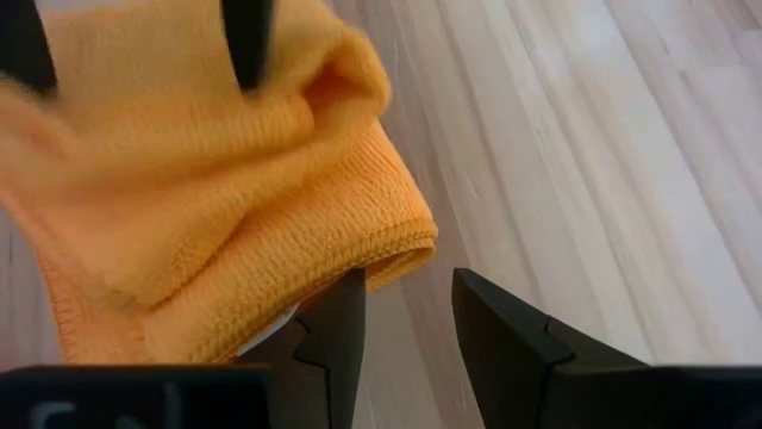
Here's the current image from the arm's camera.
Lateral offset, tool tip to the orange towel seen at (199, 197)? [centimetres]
5.5 cm left
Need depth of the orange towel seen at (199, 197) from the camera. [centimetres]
about 9.5 cm
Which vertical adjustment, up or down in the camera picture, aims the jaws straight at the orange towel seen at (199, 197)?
up
